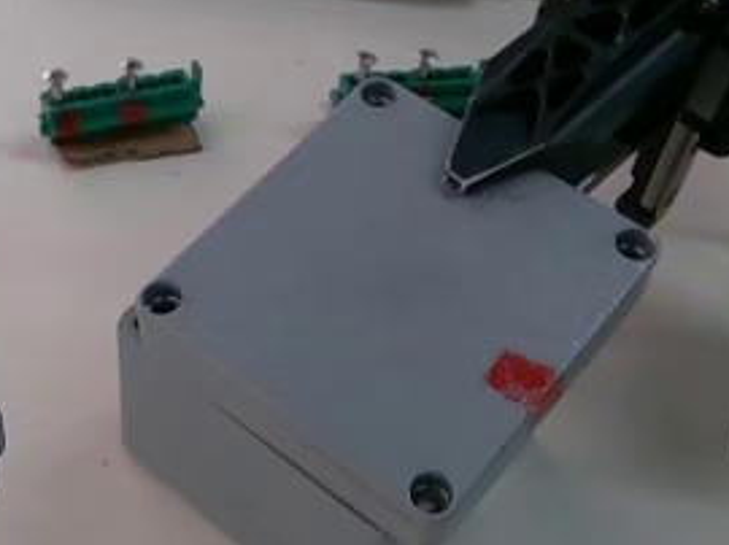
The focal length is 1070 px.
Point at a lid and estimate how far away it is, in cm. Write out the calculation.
Location: (409, 308)
Edge pixels: (253, 190), (546, 410)
Apparent span = √((546 − 253)² + (410 − 190)²) = 366 px
True span ≈ 7.1 cm
Depth = focal length × true span / apparent span = 1070 × 7.1 / 366 = 20.8 cm
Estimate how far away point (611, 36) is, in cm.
22.6
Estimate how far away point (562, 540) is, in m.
0.243
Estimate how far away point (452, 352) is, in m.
0.193
